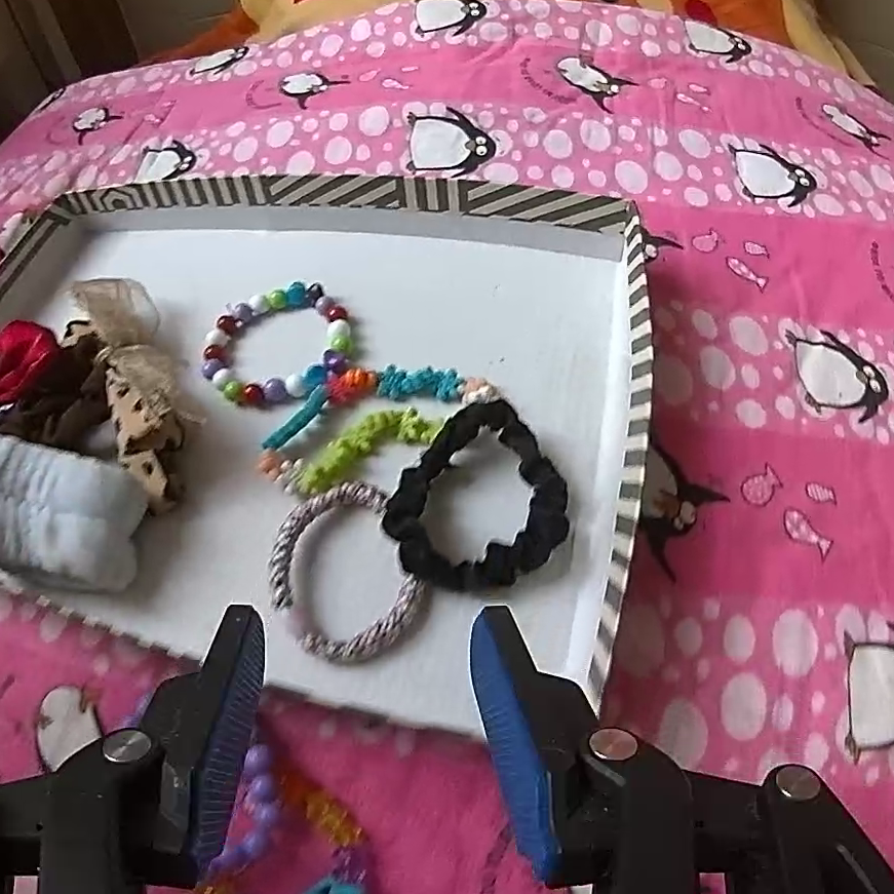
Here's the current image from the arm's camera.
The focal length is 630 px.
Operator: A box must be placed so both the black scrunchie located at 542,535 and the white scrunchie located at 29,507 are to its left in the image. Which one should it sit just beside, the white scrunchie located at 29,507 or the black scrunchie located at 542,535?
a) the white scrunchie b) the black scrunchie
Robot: b
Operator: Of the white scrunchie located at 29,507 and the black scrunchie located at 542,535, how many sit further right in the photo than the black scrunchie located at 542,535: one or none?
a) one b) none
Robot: b
